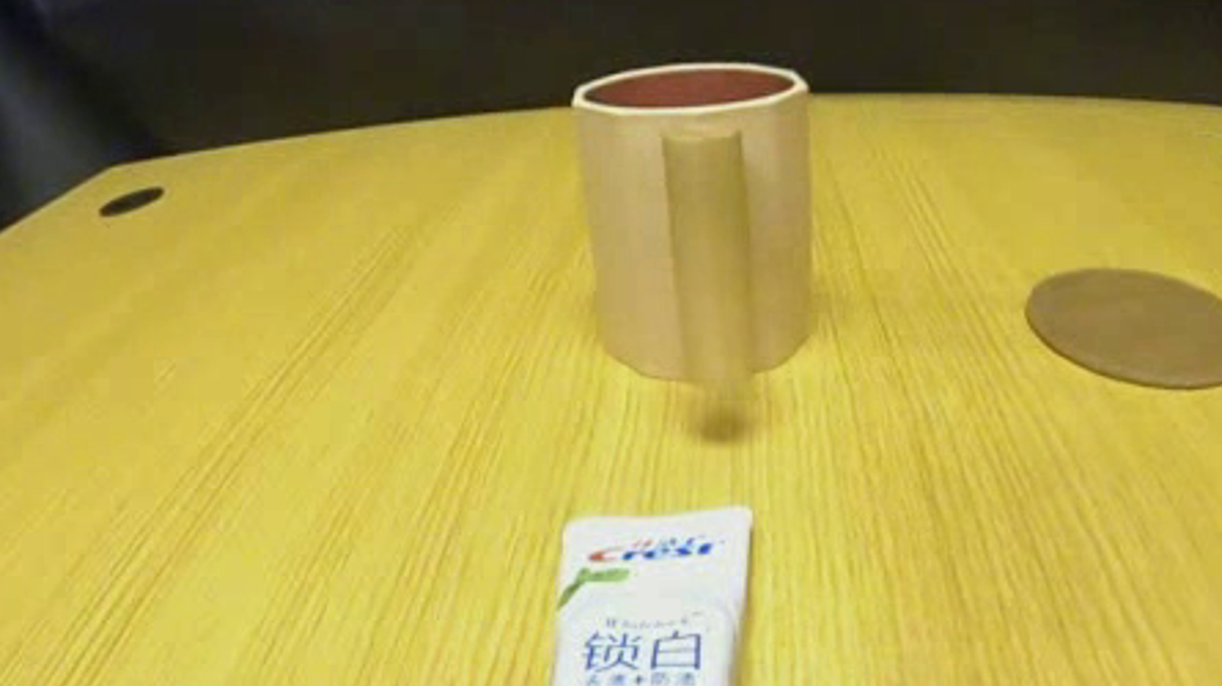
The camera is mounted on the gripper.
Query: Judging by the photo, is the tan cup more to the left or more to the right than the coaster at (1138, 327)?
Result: left
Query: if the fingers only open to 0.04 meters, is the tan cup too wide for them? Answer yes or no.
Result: yes
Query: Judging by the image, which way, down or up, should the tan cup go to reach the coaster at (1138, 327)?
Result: down
